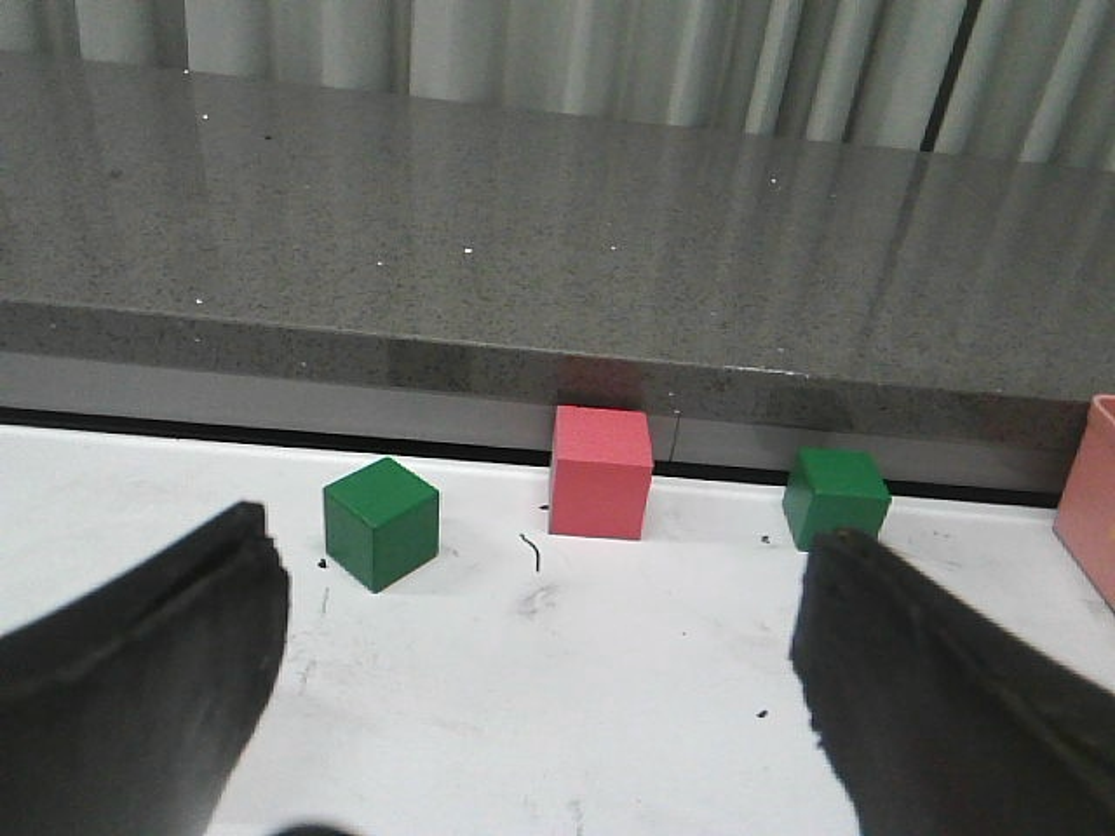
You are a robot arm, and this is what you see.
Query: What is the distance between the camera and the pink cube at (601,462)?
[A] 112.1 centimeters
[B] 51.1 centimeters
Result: [B] 51.1 centimeters
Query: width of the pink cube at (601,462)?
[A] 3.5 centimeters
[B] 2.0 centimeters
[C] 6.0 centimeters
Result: [C] 6.0 centimeters
